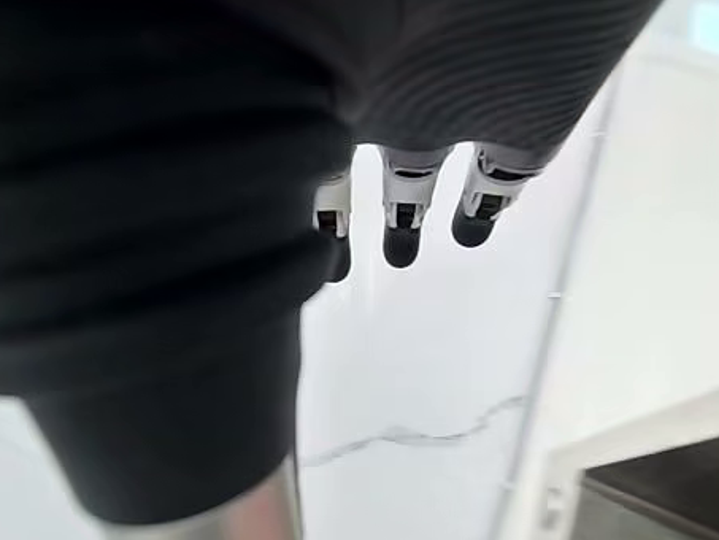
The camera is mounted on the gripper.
Which one is closer up, the spot at pixel (334, 186) or the spot at pixel (429, 3)?
=> spot at pixel (429, 3)
What's the depth of the spot at pixel (476, 202) in this frame? Report lengths in cm. Just the number.
=> 16.4
Is the spot at pixel (526, 105) out past 20 centimeters from the camera? True or false?
=> false
Tell me the distance between the camera and the spot at pixel (386, 323). Report lengths in cm. Just the number.
=> 54.1
distance from camera to the spot at pixel (365, 348)? Report lengths in cm. Just the number.
=> 52.8
What distance separates the spot at pixel (491, 288) from the camera? Report lengths in cm. Just the number.
=> 56.5
The spot at pixel (526, 105) is how far from the spot at pixel (365, 348)? Report lengths in cm. Just the number.
=> 45.5
